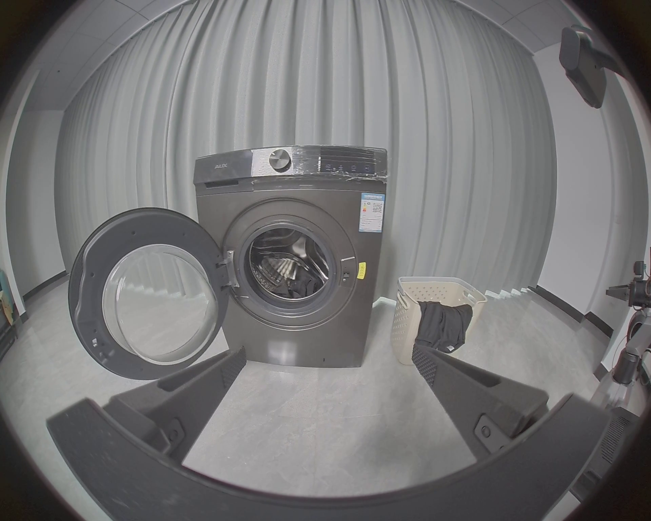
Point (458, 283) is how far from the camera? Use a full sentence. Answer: The camera sees point (458, 283) at a depth of 784 mm.
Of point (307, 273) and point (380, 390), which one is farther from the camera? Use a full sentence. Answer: Measured from the camera, the farther of point (380, 390) and point (307, 273) is point (307, 273).
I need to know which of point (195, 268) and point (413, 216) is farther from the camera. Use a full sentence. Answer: Checking point (195, 268) against point (413, 216), the farther from the camera turns out to be point (413, 216).
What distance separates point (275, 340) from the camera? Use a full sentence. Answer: Looking through the camera, point (275, 340) is about 645 mm away.
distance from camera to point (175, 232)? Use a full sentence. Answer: The camera's distance to point (175, 232) comes out to 356 mm.
